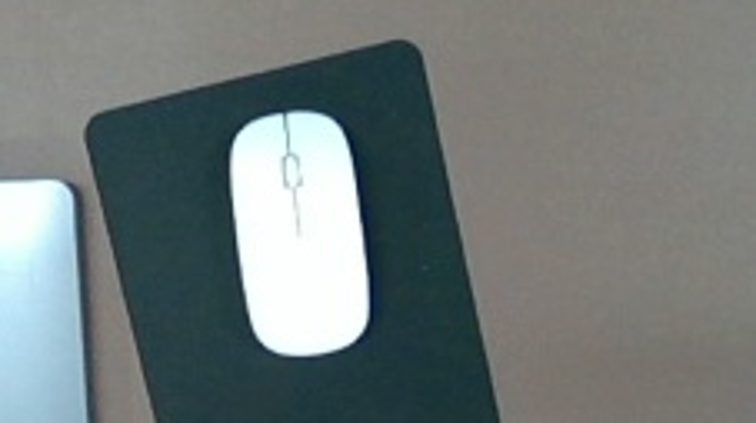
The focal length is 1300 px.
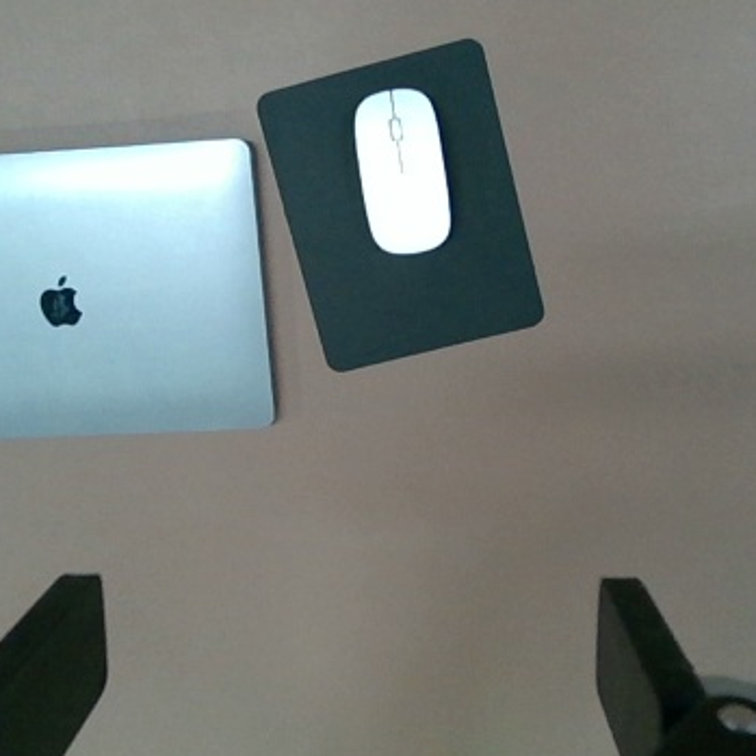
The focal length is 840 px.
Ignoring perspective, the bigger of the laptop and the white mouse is the laptop.
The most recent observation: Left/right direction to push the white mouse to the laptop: left.
